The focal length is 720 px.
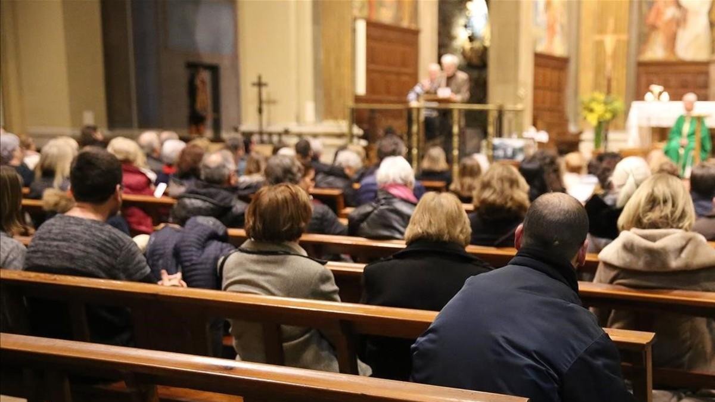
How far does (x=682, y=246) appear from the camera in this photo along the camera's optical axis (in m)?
2.96

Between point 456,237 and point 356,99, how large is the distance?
9441 mm

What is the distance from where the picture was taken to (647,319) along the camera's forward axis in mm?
3078

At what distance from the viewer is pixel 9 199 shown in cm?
359

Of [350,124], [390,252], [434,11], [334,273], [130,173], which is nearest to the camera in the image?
[334,273]

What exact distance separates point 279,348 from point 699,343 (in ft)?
5.74

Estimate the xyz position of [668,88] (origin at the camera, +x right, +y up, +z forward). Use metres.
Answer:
(6.36, 2.30, 14.73)

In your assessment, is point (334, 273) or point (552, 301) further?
point (334, 273)

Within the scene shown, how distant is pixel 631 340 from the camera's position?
88.2 inches

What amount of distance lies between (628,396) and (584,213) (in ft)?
1.78

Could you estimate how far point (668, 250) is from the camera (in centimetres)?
295

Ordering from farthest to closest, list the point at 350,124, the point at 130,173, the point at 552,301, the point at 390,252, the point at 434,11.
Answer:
the point at 434,11
the point at 350,124
the point at 130,173
the point at 390,252
the point at 552,301

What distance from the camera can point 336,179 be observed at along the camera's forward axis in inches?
259

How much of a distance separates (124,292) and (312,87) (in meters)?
8.88

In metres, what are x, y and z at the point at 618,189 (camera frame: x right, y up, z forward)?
(1.69, 0.08, 4.67)

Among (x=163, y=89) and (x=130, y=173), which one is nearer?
(x=130, y=173)

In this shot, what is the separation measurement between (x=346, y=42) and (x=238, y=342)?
8919mm

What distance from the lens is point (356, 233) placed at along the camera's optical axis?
464 cm

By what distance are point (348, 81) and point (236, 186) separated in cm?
626

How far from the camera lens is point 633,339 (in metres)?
2.26

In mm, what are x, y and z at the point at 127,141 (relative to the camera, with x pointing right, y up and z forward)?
(-1731, 448, 5418)

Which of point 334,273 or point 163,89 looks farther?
point 163,89

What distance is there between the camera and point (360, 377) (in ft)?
6.06
